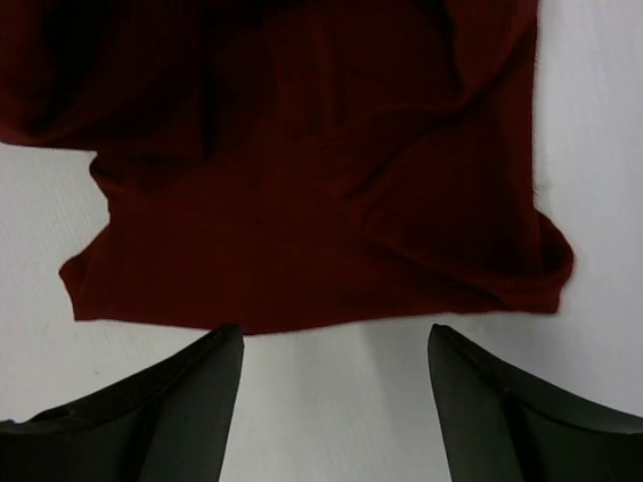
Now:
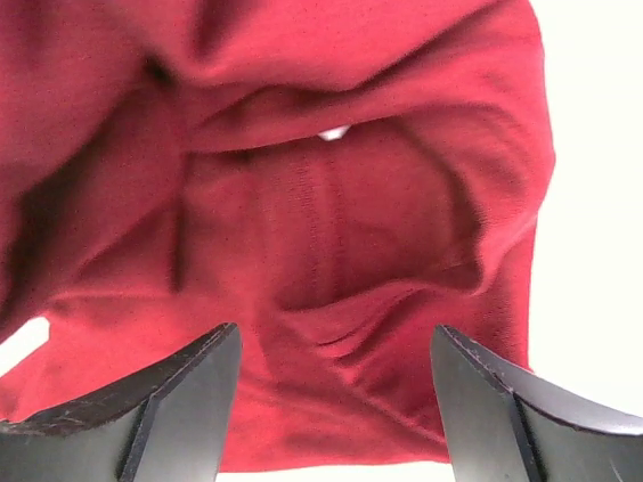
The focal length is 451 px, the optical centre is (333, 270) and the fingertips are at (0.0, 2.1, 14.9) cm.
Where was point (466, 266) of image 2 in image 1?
[450, 75]
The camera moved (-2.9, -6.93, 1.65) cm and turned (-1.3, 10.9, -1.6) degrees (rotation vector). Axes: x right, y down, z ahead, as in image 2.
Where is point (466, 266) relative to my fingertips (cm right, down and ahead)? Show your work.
Match in image 1: (450, 75)
Lens distortion: small
Without the rotation = (450, 75) rotated by (1.3, -10.9, 1.6) degrees = (368, 71)
Disparity in y = 71 - 266 = -195 px
Pixels from centre = 71 - 270 = -199 px
Depth = (focal length * move down - pixels from centre * move ahead) / disparity = (451 * (-6.93) - (-199) * 1.65) / (-195) = (-3125.43 - (-328.35)) / (-195) = -2797.08 / (-195) = 14.3 cm
Right of the camera = (x - centre x) * depth / focal length = (466 - 333) * 14.3 / 451 = 4.2 cm
Down from the camera = (y - centre y) * depth / focal length = (266 - 270) * 14.3 / 451 = -0.1 cm
From the fingertips = (right, down, depth) - fingertips = (4.2, -0.1, 14.3) - (0.0, 2.1, 14.9) = (4.2, -2.2, -0.6) cm
Between the fingers? maybe
